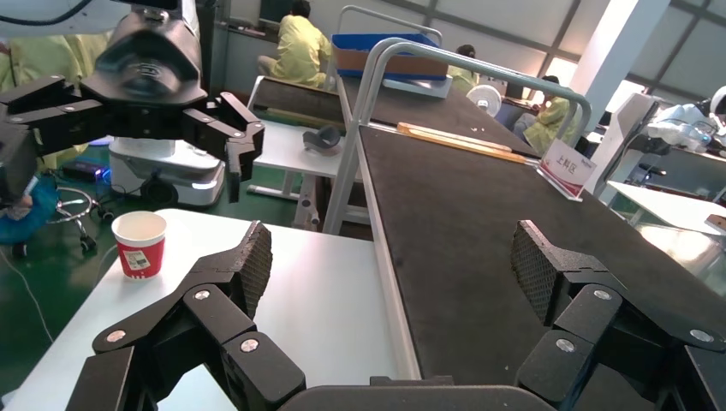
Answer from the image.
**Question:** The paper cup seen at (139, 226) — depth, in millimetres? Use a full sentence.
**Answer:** The z-distance from the camera to the paper cup seen at (139, 226) is 671 millimetres.

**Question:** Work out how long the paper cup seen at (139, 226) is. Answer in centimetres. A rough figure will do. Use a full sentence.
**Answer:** Based on the photo, the length of the paper cup seen at (139, 226) is estimated at 12 centimetres.

